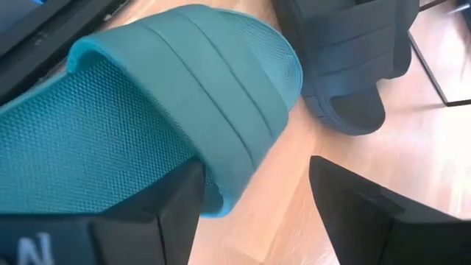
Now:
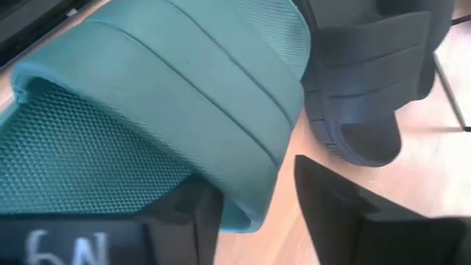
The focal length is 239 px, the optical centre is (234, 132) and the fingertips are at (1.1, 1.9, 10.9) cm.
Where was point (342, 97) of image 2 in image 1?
[329, 73]
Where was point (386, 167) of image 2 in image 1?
[374, 135]
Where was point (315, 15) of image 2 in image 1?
[301, 10]
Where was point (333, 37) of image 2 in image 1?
[316, 22]
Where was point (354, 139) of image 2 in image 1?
[342, 110]
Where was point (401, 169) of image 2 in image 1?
[389, 140]
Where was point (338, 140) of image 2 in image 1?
[329, 112]
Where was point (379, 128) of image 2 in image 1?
[363, 99]
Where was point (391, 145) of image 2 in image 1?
[375, 114]
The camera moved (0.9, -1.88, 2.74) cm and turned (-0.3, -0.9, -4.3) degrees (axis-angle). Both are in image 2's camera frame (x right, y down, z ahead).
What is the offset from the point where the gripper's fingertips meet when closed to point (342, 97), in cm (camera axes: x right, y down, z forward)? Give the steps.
In image 1: (329, 73)
Lens distortion: small
Corrected for the turn = (329, 73) rotated by (0.3, 0.9, 4.3) degrees = (338, 79)
Disparity in y = 79 - 97 = -18 px
Pixels from centre = 79 - 132 = -53 px
Depth = (focal length · move down - pixels from centre · move ahead) / disparity = (239 · (-1.88) - (-53) · 2.74) / (-18) = (-449.32 - (-145.22)) / (-18) = -304.1 / (-18) = 16.9 cm
Right of the camera = (x - centre x) · depth / focal length = (342 - 234) · 16.9 / 239 = 7.6 cm
Down from the camera = (y - centre y) · depth / focal length = (97 - 132) · 16.9 / 239 = -2.5 cm
From the fingertips = (right, down, depth) - fingertips = (7.6, -2.5, 16.9) - (1.1, 1.9, 10.9) = (6.5, -4.4, 6.0) cm
Between the fingers? no
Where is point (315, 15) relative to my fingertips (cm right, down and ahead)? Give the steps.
In image 1: (301, 10)
Lens distortion: small
Corrected for the turn = (301, 10) rotated by (0.3, 0.9, 4.3) degrees = (314, 13)
Disparity in y = 13 - 15 = -2 px, too small to triangulate
Estimated depth ≈ 16.2 cm
Right of the camera = (x - centre x) · depth / focal length = (315 - 234) · 16.2 / 239 = 5.5 cm
Down from the camera = (y - centre y) · depth / focal length = (15 - 132) · 16.2 / 239 = -7.9 cm
From the fingertips = (right, down, depth) - fingertips = (5.5, -7.9, 16.2) - (1.1, 1.9, 10.9) = (4.4, -9.8, 5.3) cm
Between the fingers? no
